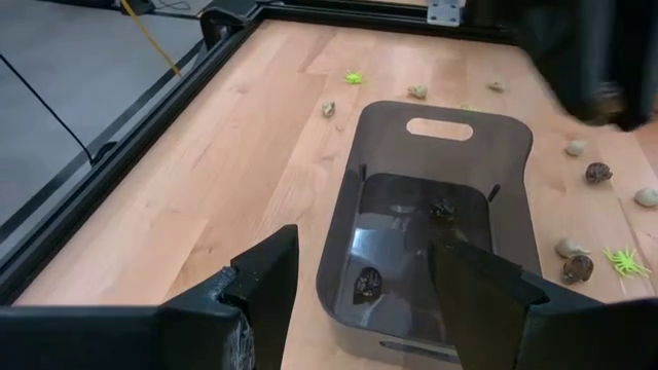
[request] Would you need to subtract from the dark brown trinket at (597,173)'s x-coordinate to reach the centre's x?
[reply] yes
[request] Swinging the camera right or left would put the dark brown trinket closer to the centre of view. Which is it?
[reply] right
